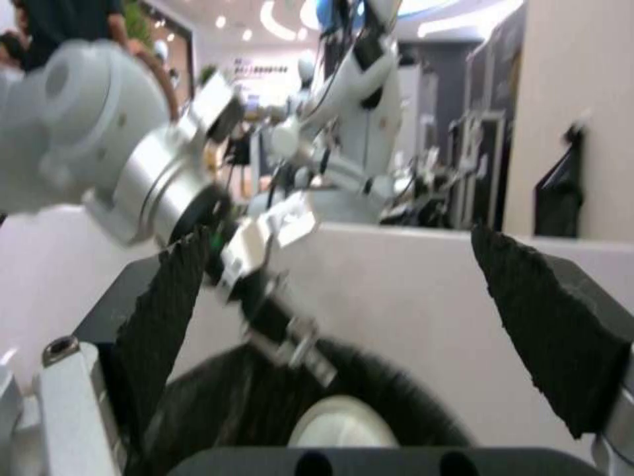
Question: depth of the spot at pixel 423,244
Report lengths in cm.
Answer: About 66.2 cm.

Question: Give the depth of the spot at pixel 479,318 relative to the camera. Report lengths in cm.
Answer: About 66.3 cm.

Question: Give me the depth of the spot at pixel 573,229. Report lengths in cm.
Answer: About 111.9 cm.

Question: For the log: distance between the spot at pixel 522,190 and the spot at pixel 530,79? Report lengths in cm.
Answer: About 38.7 cm.

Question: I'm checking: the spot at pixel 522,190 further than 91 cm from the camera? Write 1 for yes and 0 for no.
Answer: 1

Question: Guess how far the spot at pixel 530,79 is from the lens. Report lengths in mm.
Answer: About 1508 mm.

